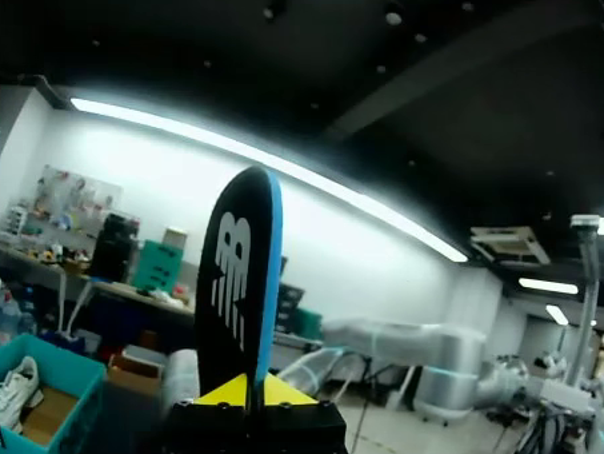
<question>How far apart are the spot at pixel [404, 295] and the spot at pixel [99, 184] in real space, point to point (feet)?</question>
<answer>approx. 14.7 feet</answer>
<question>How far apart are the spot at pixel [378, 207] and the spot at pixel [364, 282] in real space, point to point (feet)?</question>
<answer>approx. 3.5 feet</answer>
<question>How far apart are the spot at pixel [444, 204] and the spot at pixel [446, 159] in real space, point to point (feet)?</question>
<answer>approx. 3.9 feet</answer>
